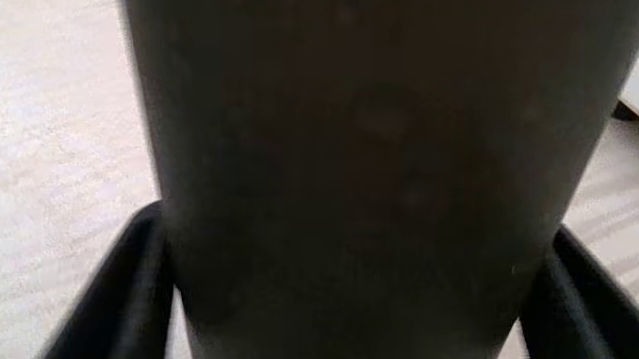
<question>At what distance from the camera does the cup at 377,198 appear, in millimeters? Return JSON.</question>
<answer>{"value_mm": 58}</answer>
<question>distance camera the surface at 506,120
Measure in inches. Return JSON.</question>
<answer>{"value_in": 2}</answer>
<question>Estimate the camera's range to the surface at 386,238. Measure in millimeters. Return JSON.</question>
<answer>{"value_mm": 62}</answer>
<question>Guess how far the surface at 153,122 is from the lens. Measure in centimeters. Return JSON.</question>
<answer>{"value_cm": 7}</answer>
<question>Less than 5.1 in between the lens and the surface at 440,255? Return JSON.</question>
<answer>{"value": true}</answer>
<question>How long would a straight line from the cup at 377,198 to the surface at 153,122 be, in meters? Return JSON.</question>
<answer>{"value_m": 0.03}</answer>
